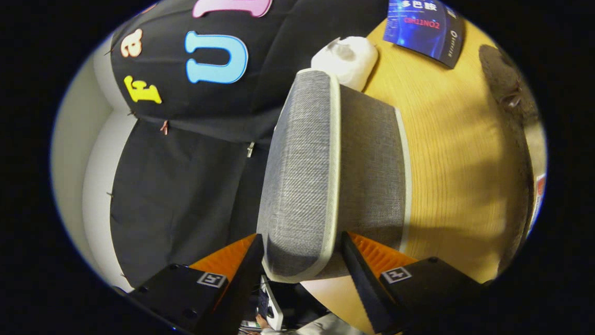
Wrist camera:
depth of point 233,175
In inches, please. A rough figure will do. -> Approx. 41 in
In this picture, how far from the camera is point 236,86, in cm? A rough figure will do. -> Approx. 71 cm
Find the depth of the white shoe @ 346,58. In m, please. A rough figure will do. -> Approx. 0.27 m
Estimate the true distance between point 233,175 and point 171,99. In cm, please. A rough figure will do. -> Approx. 71 cm
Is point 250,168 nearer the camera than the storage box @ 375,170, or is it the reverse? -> The storage box @ 375,170
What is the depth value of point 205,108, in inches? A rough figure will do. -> Approx. 34 in
